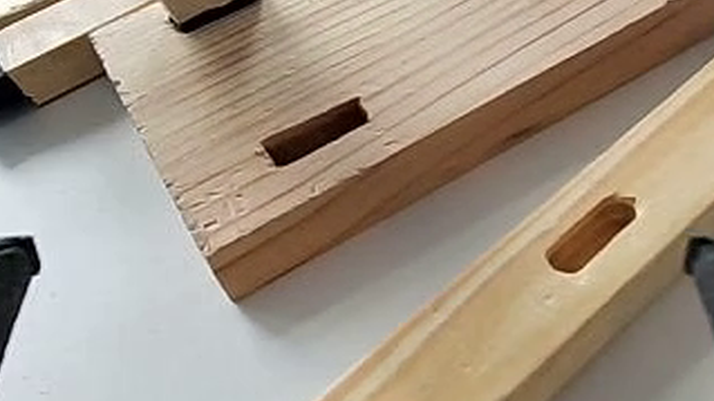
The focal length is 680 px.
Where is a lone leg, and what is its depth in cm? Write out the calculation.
Location: (558, 290)
Opposite edges: (467, 268), (563, 381)
Apparent size = √((563 − 467)² + (381 − 268)²) = 148 px
Real size ≈ 3.6 cm
Distance from the camera = focal length × real size ÷ apparent size = 680 × 3.6 ÷ 148 = 16.5 cm
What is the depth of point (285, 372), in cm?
19.1
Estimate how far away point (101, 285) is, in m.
0.221
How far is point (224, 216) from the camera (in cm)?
19.7
